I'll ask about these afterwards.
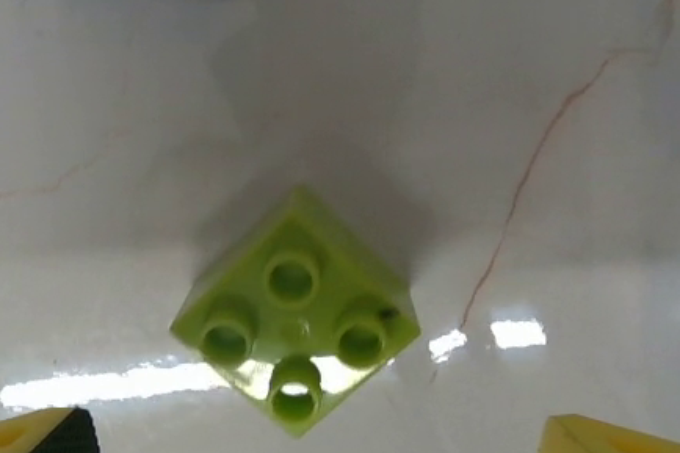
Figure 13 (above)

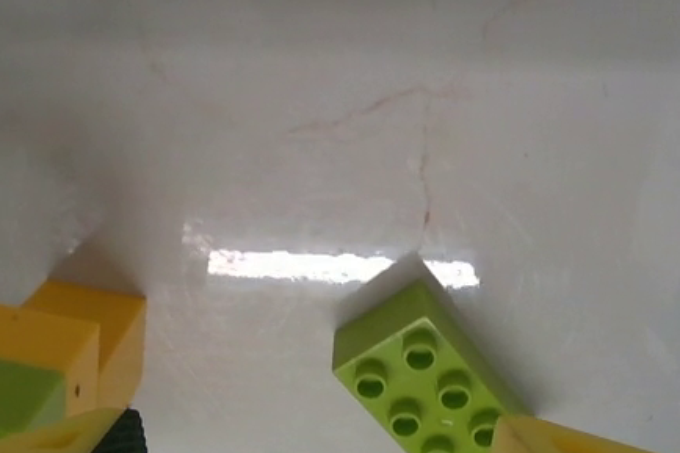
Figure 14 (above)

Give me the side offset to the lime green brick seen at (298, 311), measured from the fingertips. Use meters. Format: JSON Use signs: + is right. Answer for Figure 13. {"right_m": -0.003}
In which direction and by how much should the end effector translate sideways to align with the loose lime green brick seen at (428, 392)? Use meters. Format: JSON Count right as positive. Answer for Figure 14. {"right_m": 0.031}
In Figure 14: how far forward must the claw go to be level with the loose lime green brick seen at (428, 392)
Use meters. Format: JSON {"answer_m": 0.061}
